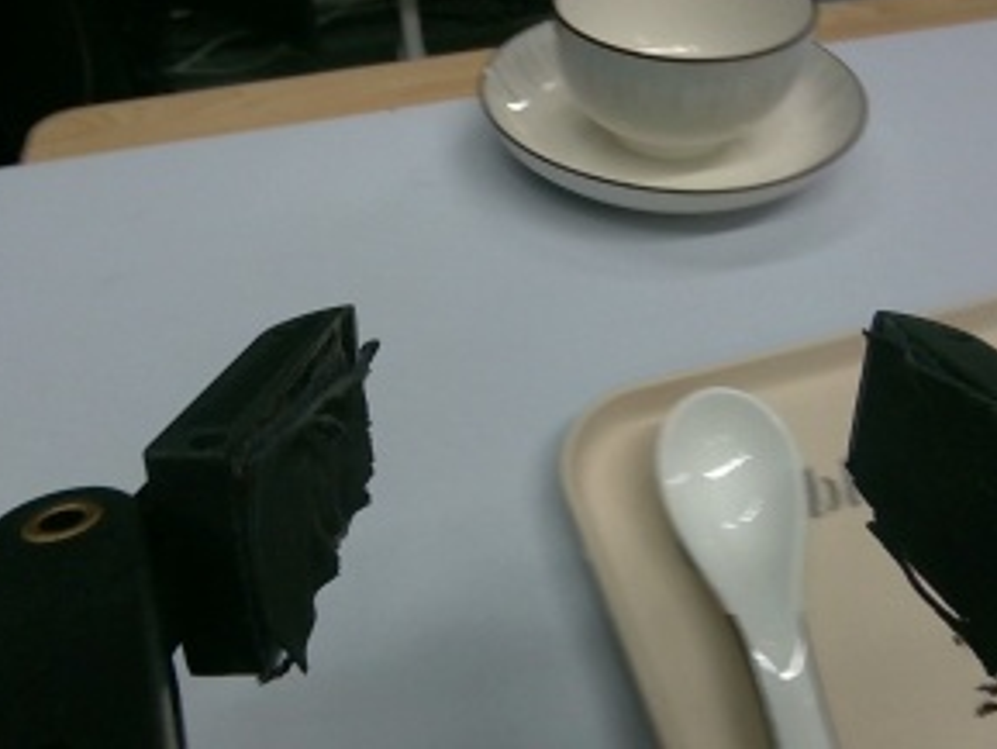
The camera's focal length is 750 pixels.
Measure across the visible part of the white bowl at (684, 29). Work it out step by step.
Real size ~ 9.8 cm
Edges: (560, 56), (802, 56)
Size in the image = 802 - 560 = 242 px
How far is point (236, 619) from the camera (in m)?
0.070
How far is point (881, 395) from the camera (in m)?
0.092
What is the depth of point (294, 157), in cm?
37.3
